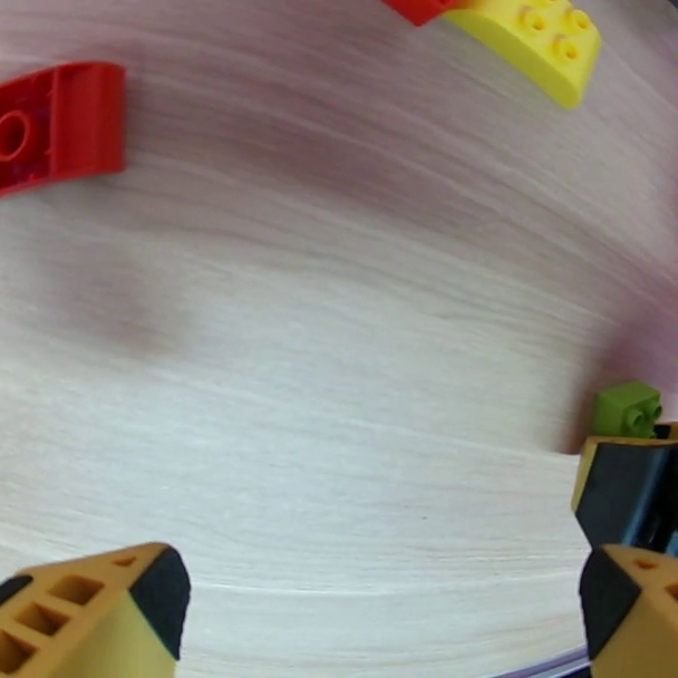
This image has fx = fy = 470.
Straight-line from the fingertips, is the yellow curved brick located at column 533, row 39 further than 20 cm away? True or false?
False.
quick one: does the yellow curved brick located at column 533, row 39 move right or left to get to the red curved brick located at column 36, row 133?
Left.
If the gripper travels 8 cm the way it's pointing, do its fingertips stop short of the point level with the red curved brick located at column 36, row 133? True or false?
False.
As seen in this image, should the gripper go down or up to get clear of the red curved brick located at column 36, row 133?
Down.
